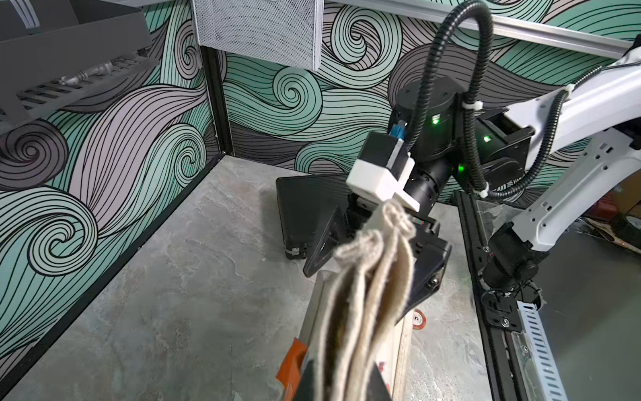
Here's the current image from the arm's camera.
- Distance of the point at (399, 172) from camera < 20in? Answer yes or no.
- yes
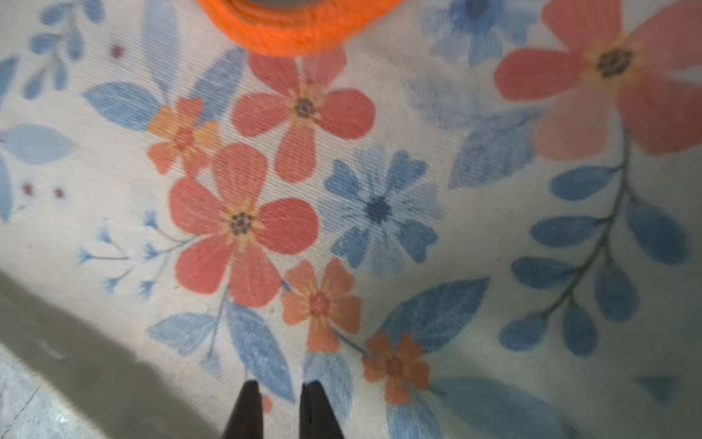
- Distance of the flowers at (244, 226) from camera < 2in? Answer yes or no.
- no
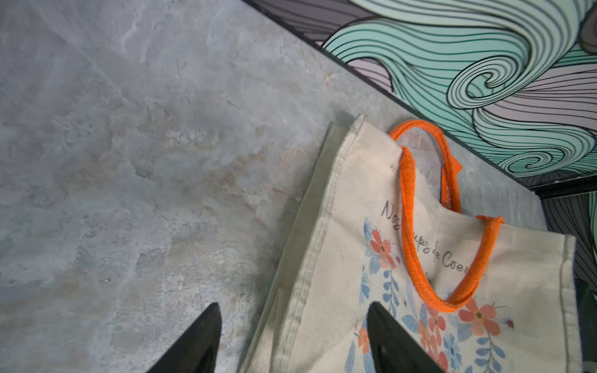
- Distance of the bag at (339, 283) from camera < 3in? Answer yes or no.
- no
